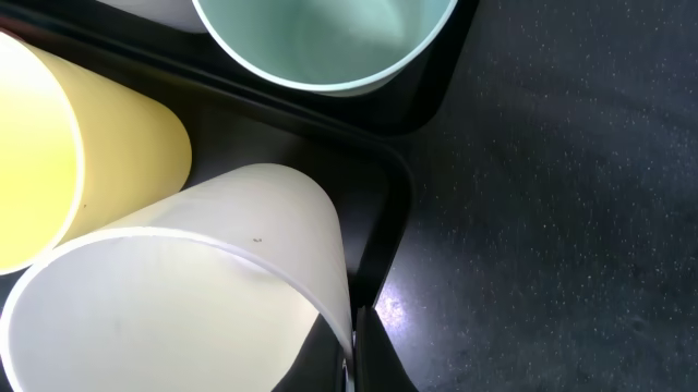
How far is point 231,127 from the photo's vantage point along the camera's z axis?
193 mm

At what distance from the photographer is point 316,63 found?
17.8 cm

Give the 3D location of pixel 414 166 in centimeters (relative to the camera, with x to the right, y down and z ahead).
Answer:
(3.5, -1.8, 18.9)

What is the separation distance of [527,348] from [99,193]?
0.733ft

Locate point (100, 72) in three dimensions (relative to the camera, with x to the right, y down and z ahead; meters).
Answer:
(-0.136, -0.070, 0.193)

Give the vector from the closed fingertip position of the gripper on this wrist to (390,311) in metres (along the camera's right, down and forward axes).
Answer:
(0.024, 0.035, 0.107)

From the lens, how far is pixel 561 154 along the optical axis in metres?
0.184

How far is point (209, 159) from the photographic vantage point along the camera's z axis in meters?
0.196

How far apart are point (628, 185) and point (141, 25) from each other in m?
0.271

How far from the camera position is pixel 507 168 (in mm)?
186

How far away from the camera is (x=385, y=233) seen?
0.644 ft

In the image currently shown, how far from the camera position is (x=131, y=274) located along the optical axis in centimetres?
11.2

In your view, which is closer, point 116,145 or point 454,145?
point 116,145

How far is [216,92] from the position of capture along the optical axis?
0.190 metres

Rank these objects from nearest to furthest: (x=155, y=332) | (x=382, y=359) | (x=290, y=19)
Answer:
(x=382, y=359)
(x=155, y=332)
(x=290, y=19)

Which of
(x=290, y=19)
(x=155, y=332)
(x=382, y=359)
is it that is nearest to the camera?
(x=382, y=359)

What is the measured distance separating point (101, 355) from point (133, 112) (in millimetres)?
97

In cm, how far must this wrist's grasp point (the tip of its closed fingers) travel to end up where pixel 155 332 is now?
6.9

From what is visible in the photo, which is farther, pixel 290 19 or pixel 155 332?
pixel 290 19

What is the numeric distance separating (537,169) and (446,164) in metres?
0.047

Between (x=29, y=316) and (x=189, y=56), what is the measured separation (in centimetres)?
14.7

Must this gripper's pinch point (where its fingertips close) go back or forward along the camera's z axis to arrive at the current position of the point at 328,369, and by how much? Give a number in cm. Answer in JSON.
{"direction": "back", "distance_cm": 3.4}

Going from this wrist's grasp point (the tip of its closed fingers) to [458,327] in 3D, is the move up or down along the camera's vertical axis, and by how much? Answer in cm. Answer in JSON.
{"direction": "down", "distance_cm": 4.4}

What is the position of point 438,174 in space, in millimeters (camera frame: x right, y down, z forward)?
(48, -14, 189)

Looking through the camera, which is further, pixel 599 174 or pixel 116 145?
pixel 599 174

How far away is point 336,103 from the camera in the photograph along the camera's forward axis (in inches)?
7.31

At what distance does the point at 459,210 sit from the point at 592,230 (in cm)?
7.2
